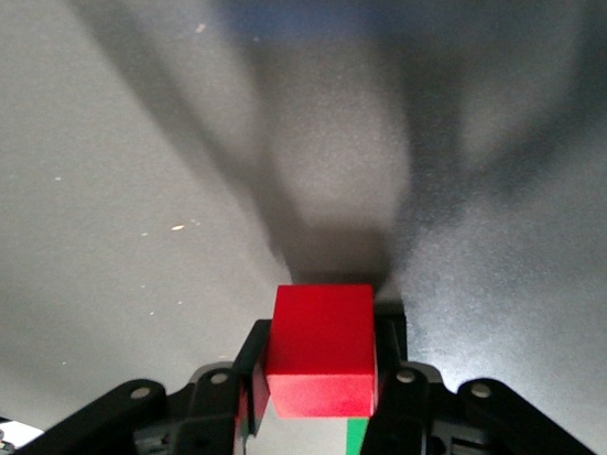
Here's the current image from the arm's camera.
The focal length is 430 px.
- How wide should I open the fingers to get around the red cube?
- Roughly 0.035 metres.
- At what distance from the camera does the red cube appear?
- The red cube sits about 0.138 metres away.
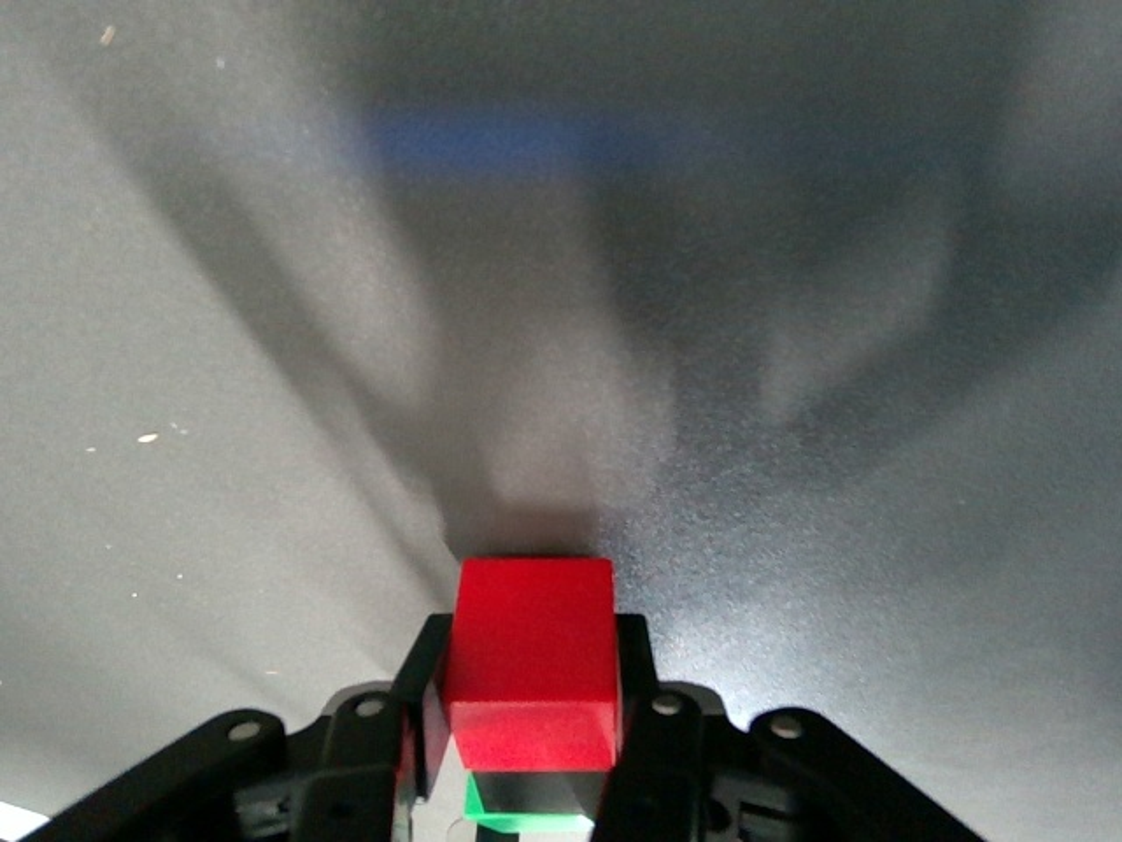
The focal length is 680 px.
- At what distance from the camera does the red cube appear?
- The red cube sits about 0.136 metres away.
